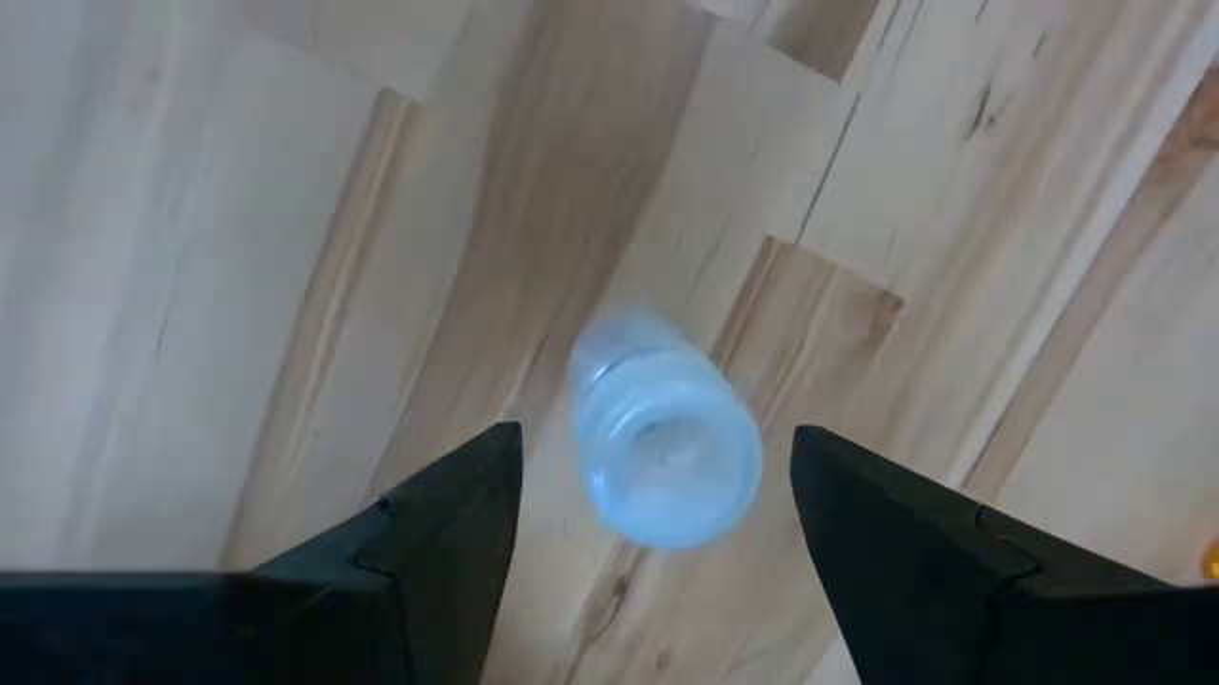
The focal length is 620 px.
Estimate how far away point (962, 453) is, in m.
0.183
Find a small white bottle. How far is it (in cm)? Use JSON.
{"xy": [667, 429], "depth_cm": 10.9}
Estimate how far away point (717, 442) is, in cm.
11.2
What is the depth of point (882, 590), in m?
0.078
